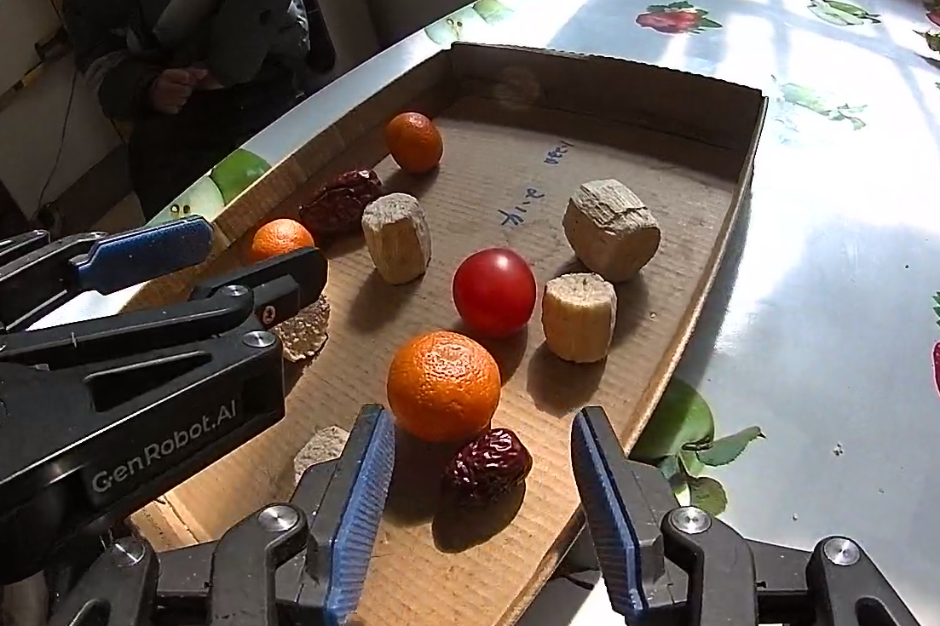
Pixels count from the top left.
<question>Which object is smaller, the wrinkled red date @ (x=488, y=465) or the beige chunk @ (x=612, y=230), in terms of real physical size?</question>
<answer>the wrinkled red date</answer>
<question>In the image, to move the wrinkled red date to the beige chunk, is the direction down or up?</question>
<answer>up</answer>
